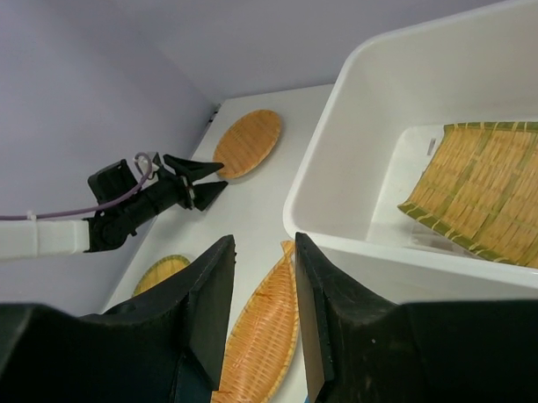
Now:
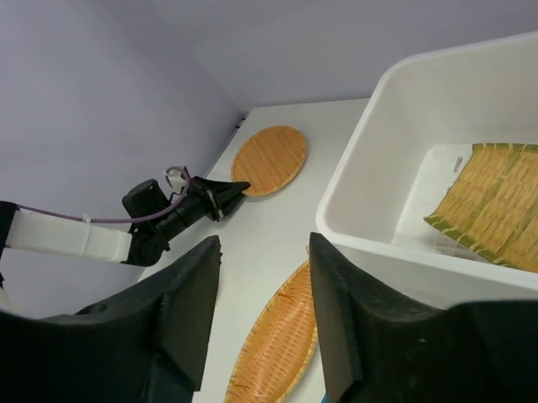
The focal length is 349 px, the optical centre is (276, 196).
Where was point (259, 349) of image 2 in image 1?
[240, 351]
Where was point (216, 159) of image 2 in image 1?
[193, 151]
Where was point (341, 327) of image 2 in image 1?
on the gripper
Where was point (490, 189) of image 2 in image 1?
[464, 171]
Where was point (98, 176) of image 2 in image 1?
[66, 182]
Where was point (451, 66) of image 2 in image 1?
[416, 44]
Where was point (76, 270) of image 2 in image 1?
[52, 282]
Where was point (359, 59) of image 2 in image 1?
[326, 42]
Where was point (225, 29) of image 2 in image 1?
[187, 19]
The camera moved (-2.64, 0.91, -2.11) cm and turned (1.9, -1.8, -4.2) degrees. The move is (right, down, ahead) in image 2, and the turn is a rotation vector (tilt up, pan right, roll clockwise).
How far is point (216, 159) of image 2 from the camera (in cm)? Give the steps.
Same point in image 1: (193, 151)
Lens distortion: small
With the camera's turn undone = (193, 151) rotated by (-1.9, 1.8, 4.2) degrees = (208, 157)
Parallax in x = 208 − 216 = -8 px, too small to triangulate
Depth ≈ 97.7 cm
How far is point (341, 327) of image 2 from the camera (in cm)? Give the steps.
Same point in image 1: it moves with the camera, so can't triangulate
Depth ≈ 6.4 cm
